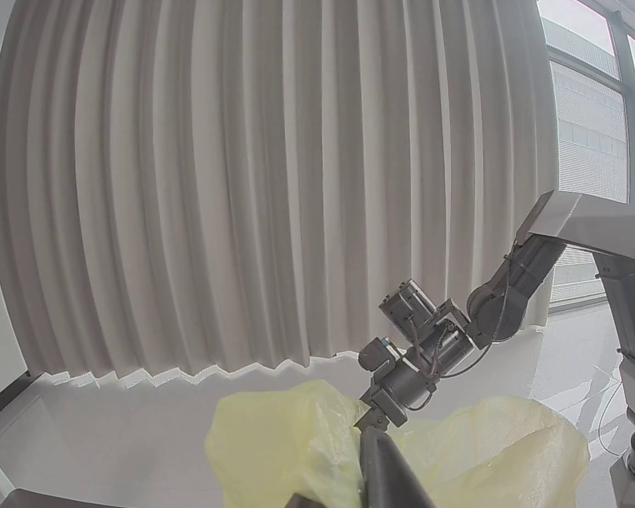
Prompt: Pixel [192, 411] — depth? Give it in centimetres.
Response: It's roughly 113.1 cm from the lens.

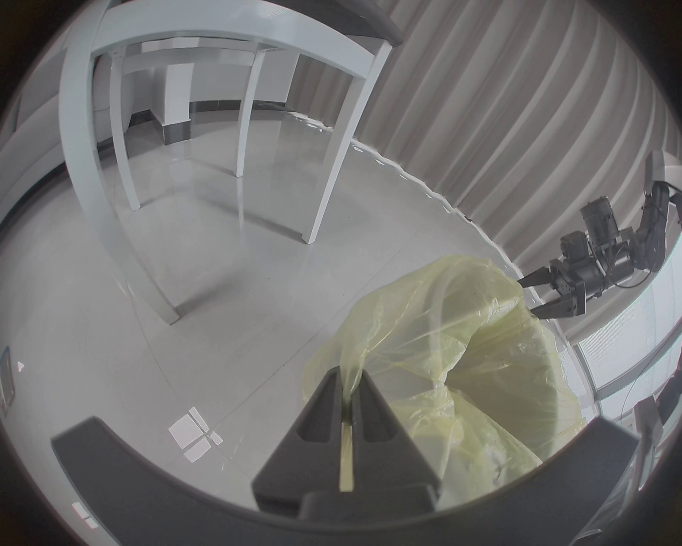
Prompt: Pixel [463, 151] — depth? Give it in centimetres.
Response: It's roughly 88.8 cm from the lens.

